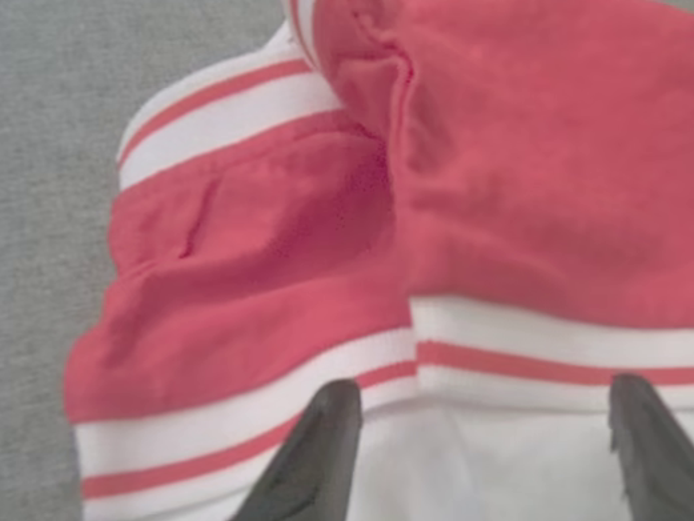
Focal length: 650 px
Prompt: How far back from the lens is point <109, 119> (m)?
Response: Measured from the camera, point <109, 119> is 0.185 meters away.

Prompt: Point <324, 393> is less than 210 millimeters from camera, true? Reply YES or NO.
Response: YES

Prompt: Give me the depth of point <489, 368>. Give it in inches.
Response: Point <489, 368> has a depth from the camera of 4.4 inches.

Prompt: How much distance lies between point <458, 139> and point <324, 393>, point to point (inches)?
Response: The distance of point <458, 139> from point <324, 393> is about 2.3 inches.

